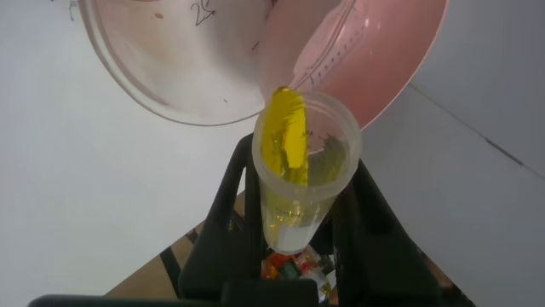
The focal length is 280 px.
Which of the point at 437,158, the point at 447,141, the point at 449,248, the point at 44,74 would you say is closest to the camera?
the point at 44,74

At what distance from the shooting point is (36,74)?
144mm

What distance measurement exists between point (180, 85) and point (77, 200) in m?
0.126

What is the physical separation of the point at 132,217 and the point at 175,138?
105 mm

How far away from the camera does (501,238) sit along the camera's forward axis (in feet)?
1.283

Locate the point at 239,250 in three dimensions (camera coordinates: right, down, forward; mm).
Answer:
(-8, 25, 74)

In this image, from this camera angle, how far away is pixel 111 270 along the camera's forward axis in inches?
12.74

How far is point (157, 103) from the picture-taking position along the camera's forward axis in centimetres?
20.0

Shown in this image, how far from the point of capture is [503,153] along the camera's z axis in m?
0.322

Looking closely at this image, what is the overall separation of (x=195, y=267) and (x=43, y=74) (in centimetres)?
14.7

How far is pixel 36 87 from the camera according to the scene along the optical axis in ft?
0.486

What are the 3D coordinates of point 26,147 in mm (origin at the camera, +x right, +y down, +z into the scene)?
(-149, -5, 168)

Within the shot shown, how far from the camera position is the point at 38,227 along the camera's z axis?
0.215 meters

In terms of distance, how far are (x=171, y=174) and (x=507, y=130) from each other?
360mm

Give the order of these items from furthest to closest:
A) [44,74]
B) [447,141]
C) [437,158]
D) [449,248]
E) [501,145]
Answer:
[449,248]
[437,158]
[447,141]
[501,145]
[44,74]

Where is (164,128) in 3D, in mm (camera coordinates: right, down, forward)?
(-84, -22, 220)

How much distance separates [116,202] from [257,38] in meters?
0.187

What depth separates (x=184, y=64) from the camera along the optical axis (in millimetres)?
190

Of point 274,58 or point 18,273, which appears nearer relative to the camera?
point 274,58

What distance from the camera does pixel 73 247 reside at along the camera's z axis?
256 millimetres

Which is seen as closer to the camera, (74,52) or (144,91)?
(74,52)

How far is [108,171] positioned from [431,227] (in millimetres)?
543
